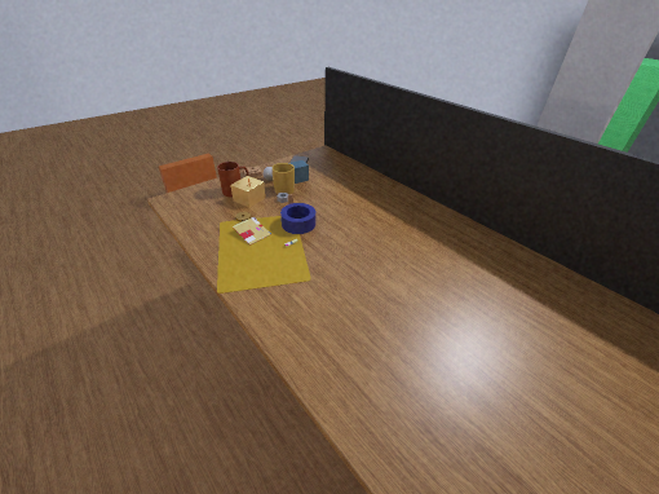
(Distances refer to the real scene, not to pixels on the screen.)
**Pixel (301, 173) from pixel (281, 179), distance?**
13 centimetres.

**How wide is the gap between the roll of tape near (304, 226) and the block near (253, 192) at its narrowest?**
15 centimetres.

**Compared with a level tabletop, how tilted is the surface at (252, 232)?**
10°.

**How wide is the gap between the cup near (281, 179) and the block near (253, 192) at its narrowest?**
5 centimetres.

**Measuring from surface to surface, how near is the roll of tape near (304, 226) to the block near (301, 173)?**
22 centimetres.

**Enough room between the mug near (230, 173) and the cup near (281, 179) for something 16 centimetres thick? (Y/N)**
N.

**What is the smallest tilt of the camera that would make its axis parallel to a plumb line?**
51°.

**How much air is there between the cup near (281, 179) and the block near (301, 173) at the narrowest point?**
2 centimetres.

